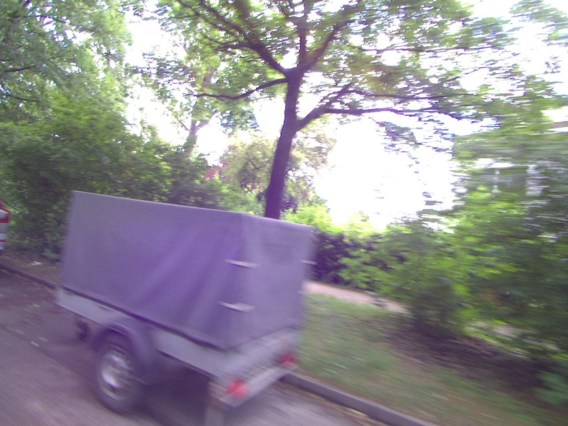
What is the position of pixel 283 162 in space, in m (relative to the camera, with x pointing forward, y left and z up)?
(7.13, 0.02, 0.99)

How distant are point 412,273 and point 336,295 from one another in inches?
99.8

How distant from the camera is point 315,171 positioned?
17.5 m

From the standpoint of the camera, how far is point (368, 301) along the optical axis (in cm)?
846

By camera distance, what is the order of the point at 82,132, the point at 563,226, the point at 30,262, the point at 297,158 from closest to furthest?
the point at 563,226, the point at 30,262, the point at 82,132, the point at 297,158

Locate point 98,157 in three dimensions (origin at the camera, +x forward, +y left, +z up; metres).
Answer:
(7.21, 3.91, 1.13)

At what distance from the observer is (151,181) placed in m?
7.66

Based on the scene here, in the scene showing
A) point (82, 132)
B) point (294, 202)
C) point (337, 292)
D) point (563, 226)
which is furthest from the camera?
point (294, 202)

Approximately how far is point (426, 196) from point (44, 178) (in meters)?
7.34

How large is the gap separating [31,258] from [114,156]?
2.71m

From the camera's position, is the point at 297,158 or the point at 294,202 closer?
the point at 297,158

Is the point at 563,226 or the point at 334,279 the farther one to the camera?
the point at 334,279

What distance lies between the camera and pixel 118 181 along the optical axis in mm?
7376

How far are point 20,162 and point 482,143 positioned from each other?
8.11 metres

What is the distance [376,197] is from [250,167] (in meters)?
11.6

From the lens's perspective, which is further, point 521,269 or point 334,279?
point 334,279

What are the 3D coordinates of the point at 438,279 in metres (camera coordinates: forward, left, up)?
(6.09, -2.61, -1.09)

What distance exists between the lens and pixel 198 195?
7.39m

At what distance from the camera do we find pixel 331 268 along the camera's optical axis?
38.7 feet

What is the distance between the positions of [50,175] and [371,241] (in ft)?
27.5

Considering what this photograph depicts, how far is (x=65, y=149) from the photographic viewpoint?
677 centimetres

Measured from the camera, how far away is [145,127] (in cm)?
1174

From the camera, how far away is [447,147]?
3.76 metres
